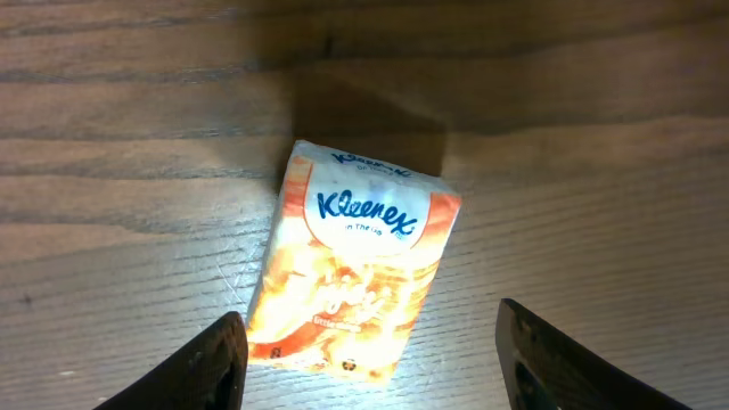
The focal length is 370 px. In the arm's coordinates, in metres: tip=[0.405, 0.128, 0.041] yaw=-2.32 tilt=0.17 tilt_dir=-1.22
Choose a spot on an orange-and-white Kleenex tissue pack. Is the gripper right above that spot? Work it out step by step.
Orange-and-white Kleenex tissue pack: pixel (366, 216)
Spot straight below the gripper: (356, 300)
Offset right in the image ≈ 0.003 m
Offset up in the image ≈ 0.026 m
Image right, in the arm's axes = (cos(yaw), sin(yaw)) = (cos(-2.32), sin(-2.32)) = (-0.681, -0.732)
Image up, in the arm's axes = (-sin(yaw), cos(yaw)) = (0.732, -0.681)
Move = offset right * image right + offset up * image up = 0.003 * (-0.681, -0.732) + 0.026 * (0.732, -0.681) = (0.017, -0.020) m
Goal = tip + move = (0.405, 0.128) + (0.017, -0.020) = (0.422, 0.108) m
Length of the move = sqrt(0.017^2 + (-0.020)^2) = 0.026 m
Lined up (within 0.02 m)? 0.026 >= 0.02, so no
